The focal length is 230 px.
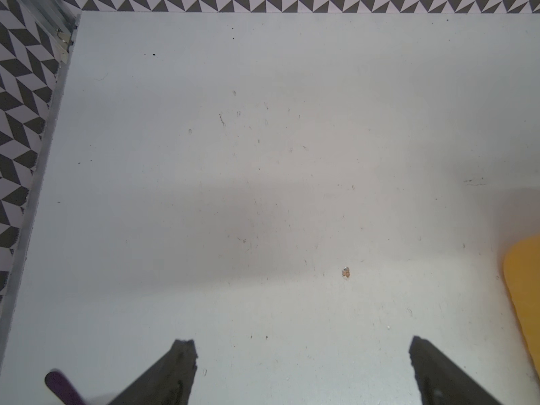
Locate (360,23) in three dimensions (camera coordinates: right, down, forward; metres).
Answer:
(0.151, -0.275, 0.379)

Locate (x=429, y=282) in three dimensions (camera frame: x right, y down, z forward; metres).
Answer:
(0.176, 0.083, 0.232)

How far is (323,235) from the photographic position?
0.839ft

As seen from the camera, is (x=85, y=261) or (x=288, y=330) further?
(x=85, y=261)

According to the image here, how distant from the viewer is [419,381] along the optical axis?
0.232 feet

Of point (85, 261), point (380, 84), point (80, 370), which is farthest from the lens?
point (380, 84)

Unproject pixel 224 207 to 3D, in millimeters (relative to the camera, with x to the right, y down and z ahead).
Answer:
(-51, 7, 272)

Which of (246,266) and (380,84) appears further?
(380,84)

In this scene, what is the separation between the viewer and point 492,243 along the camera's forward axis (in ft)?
0.802

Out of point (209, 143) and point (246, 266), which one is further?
point (209, 143)

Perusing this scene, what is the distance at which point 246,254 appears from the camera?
0.252 meters

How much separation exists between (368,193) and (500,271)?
16.8cm

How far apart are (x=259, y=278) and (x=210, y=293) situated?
0.053m

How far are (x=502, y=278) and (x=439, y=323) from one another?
0.093m

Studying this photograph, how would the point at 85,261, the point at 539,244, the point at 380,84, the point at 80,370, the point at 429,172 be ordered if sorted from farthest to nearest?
the point at 380,84 > the point at 429,172 > the point at 85,261 > the point at 80,370 > the point at 539,244

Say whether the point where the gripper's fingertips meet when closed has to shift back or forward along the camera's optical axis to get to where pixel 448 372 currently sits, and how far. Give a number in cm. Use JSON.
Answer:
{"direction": "back", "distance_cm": 2.8}

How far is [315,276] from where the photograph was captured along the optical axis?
0.240 meters

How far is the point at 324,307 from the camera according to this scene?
0.229 m

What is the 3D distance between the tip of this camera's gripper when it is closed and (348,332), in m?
0.162

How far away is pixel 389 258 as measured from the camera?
0.800 ft

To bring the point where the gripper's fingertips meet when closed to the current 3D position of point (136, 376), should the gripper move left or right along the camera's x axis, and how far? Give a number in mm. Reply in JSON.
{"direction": "left", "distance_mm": 54}

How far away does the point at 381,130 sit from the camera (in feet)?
0.999

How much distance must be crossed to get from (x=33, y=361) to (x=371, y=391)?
319 millimetres

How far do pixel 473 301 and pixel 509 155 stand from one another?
20.5cm

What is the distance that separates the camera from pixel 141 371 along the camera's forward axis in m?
0.080

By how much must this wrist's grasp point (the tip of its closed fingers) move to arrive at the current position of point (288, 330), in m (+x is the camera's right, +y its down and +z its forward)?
(0.010, 0.066, 0.131)

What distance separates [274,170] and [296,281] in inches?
5.04
